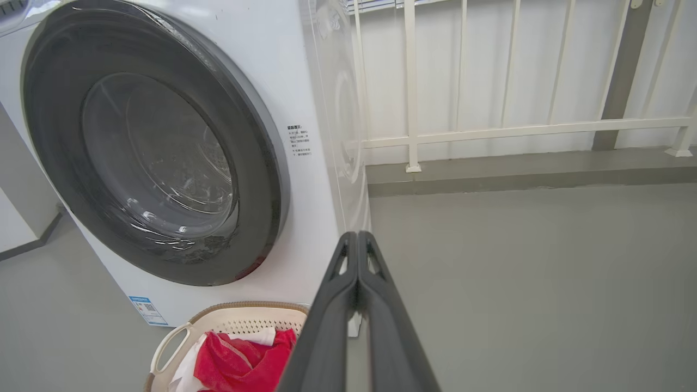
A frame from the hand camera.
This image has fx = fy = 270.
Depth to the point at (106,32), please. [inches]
13.1 inches
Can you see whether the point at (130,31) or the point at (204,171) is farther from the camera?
the point at (204,171)
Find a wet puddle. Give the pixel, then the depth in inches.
not found
